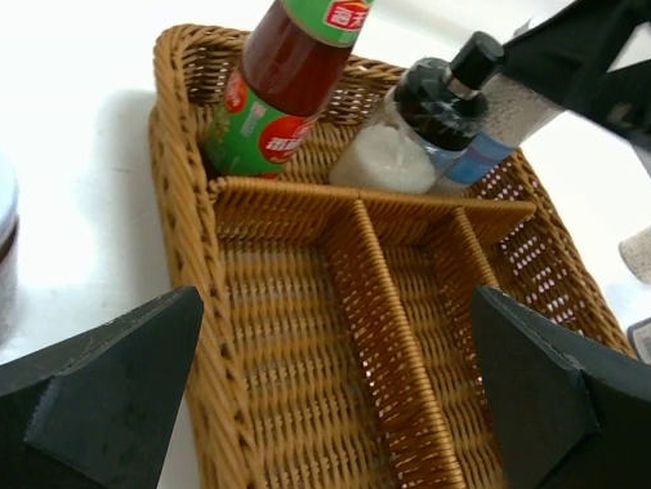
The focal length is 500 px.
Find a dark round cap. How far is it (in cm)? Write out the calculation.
Location: (480, 59)
Opposite edges: (458, 79), (496, 41)
Size in the image = sqrt((496 - 458)^2 + (79 - 41)^2) = 54 px
Actual size ≈ 2.9 cm
Depth = focal length * actual size / size in the image = 500 * 2.9 / 54 = 26.9 cm
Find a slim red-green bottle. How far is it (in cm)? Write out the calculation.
Location: (285, 79)
Opposite edges: (261, 21), (345, 63)
Size in the image = sqrt((345 - 261)^2 + (63 - 21)^2) = 94 px
Actual size ≈ 4.5 cm
Depth = focal length * actual size / size in the image = 500 * 4.5 / 94 = 23.9 cm
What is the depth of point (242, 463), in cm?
18.6
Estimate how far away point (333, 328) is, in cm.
30.3
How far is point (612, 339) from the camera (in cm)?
34.5
